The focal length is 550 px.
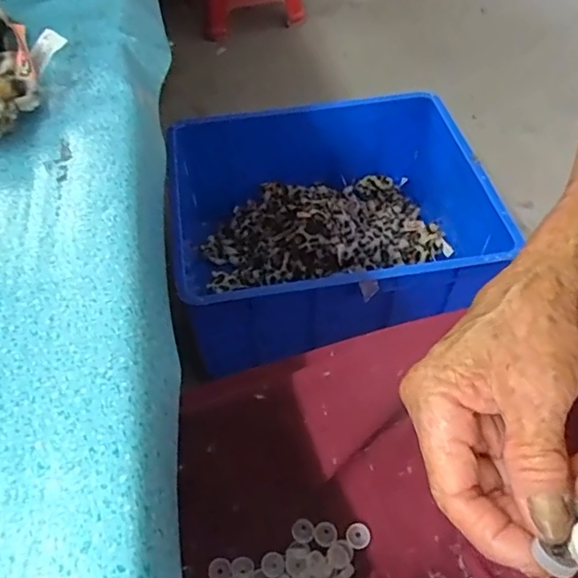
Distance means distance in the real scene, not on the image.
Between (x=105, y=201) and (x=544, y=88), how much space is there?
5.912 feet

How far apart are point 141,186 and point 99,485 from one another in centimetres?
19.5

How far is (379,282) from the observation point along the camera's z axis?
896 millimetres

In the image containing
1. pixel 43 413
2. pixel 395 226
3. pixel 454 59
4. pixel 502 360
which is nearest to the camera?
pixel 502 360

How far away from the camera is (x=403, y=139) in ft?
4.21

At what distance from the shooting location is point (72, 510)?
0.725ft

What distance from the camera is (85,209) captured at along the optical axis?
1.064ft

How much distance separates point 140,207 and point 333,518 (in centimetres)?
26.1

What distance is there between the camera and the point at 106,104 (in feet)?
1.27

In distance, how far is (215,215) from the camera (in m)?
1.27

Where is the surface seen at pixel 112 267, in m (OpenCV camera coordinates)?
(-0.095, -0.012, 0.298)

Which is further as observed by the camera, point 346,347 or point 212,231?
point 212,231

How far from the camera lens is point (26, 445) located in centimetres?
23.7

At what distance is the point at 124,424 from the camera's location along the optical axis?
243 millimetres

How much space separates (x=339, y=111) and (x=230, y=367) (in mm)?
608

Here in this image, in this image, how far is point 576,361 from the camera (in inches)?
8.37

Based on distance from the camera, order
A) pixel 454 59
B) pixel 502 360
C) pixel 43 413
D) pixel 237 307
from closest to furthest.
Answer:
1. pixel 502 360
2. pixel 43 413
3. pixel 237 307
4. pixel 454 59

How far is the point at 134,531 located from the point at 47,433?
60 millimetres

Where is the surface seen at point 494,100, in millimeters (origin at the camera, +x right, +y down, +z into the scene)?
(634, -582, 1699)

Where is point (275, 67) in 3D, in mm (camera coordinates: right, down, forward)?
(-47, -783, 1949)

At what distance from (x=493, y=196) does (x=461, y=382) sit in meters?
0.82

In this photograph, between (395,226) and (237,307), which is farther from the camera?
(395,226)

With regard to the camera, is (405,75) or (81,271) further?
(405,75)
